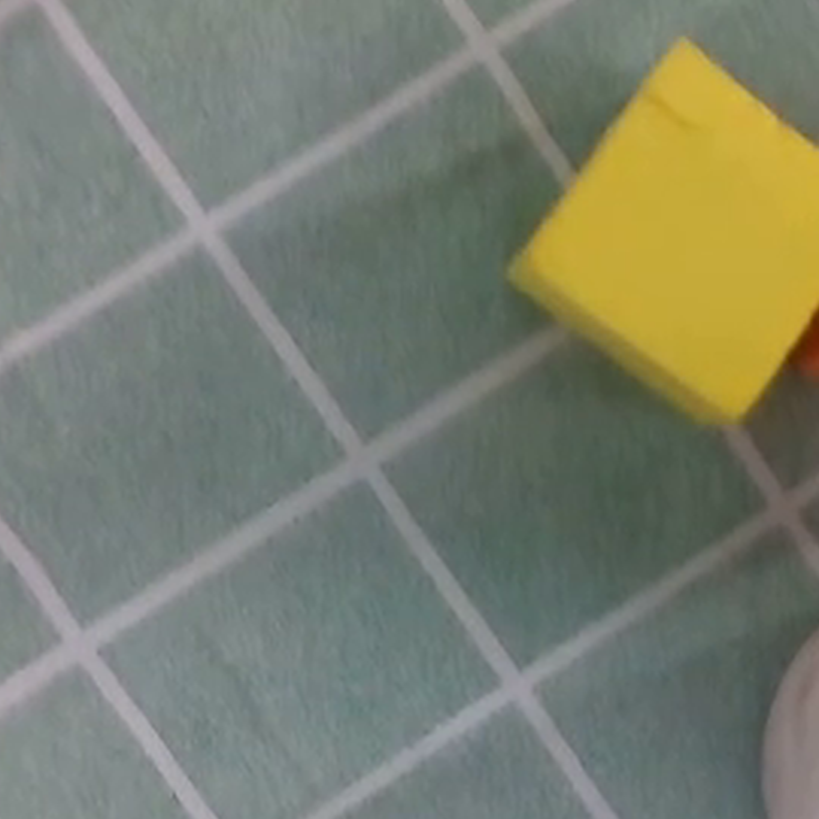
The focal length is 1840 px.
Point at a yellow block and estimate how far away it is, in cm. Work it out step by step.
Position in the image: (708, 232)
Edge pixels: (616, 356), (785, 126)
Apparent span = sqrt((785 - 616)**2 + (356 - 126)**2) = 285 px
Real span ~ 3.8 cm
Distance from the camera = focal length * real span / apparent span = 1840 * 3.8 / 285 = 24.5 cm
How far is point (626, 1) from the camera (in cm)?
28.6
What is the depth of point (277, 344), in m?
0.278
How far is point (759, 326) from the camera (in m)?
0.249
